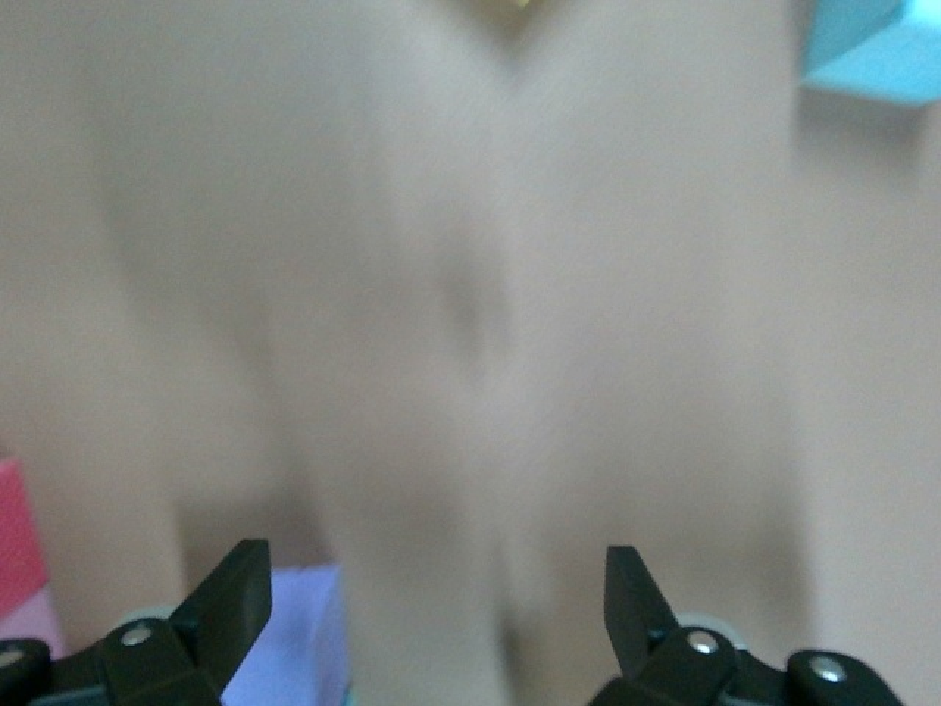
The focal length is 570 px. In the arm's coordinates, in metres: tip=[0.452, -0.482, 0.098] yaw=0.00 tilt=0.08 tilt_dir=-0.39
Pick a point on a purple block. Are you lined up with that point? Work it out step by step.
Purple block: pixel (296, 665)
Going straight down, the gripper lands at: (437, 466)
Gap right in the picture ≈ -0.055 m
Gap up in the picture ≈ -0.058 m
Picture right, in the arm's axes = (cos(yaw), sin(yaw)) = (cos(0.00), sin(0.00)) = (1.000, 0.000)
Picture up, in the arm's axes = (-sin(yaw), cos(yaw)) = (0.000, 1.000)
Move = gap right · picture right + gap up · picture up = -0.055 · (1.000, 0.000) + (-0.058) · (0.000, 1.000) = (-0.055, -0.058) m
New position = tip + move = (0.452, -0.482) + (-0.055, -0.058) = (0.397, -0.540) m
Distance to move = √((-0.055)² + (-0.058)²) = 0.080 m
Lined up (within 0.02 m)? 0.080 ≥ 0.02, so no
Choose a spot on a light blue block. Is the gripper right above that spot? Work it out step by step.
Light blue block: pixel (871, 47)
Going straight down, the gripper lands at: (437, 466)
Gap right in the picture ≈ 0.173 m
Gap up in the picture ≈ 0.174 m
Picture right, in the arm's axes = (cos(yaw), sin(yaw)) = (cos(0.00), sin(0.00)) = (1.000, 0.000)
Picture up, in the arm's axes = (-sin(yaw), cos(yaw)) = (0.000, 1.000)
Move = gap right · picture right + gap up · picture up = 0.173 · (1.000, 0.000) + 0.174 · (0.000, 1.000) = (0.173, 0.174) m
New position = tip + move = (0.452, -0.482) + (0.173, 0.174) = (0.625, -0.308) m
Distance to move = √(0.173² + 0.174²) = 0.245 m
Lined up (within 0.02 m)? 0.245 ≥ 0.02, so no
